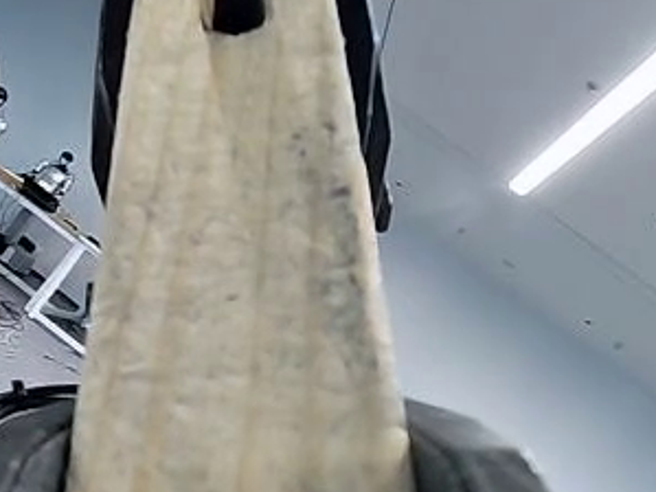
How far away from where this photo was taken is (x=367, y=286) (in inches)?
3.17

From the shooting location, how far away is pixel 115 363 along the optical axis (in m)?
0.073

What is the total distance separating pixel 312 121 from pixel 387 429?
0.044 m

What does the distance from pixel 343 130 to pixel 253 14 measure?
0.027 m

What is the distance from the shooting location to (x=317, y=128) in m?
0.094

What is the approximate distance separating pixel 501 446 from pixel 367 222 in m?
0.032

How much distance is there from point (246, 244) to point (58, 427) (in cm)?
3.2

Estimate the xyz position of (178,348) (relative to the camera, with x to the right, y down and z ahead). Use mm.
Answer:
(-17, 12, 75)

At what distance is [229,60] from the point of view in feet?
0.336

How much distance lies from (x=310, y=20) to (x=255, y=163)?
1.13 inches

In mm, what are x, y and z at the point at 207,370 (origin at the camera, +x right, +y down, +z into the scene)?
(-14, 14, 74)

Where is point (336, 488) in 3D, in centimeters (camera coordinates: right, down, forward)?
(0.1, 2.6, 6.8)

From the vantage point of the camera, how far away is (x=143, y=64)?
0.102 meters

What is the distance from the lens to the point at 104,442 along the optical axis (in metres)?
0.068

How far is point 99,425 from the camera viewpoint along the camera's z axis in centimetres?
6.9

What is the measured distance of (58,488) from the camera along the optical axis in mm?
65

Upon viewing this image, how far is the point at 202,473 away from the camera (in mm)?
67
